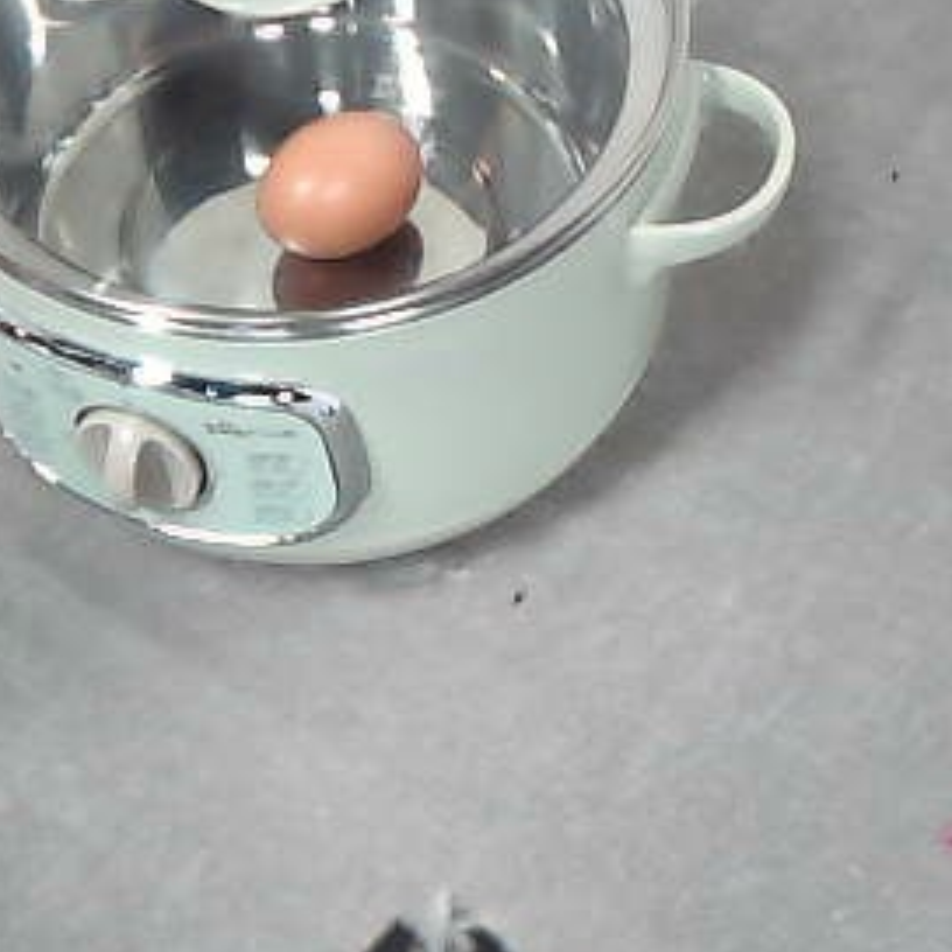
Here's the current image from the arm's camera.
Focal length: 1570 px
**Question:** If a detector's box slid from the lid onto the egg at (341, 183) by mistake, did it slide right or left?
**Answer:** right

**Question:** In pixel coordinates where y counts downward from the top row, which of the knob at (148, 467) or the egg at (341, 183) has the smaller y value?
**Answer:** the egg

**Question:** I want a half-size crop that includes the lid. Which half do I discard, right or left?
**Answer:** right

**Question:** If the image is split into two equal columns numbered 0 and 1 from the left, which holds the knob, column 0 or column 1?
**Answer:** column 0

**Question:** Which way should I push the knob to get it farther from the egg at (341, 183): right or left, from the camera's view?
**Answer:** left

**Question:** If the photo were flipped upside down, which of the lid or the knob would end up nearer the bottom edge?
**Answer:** the lid

